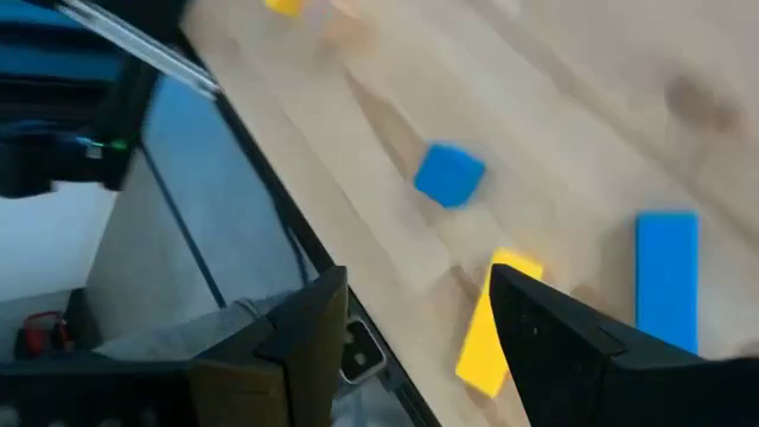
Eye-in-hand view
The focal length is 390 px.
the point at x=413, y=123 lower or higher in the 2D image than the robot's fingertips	higher
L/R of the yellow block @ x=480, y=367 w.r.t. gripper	right
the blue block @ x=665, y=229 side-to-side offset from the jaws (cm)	right by 12.7
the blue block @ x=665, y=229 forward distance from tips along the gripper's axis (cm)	7.8
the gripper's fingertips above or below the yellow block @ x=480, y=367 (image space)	above
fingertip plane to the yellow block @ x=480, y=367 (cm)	10.4
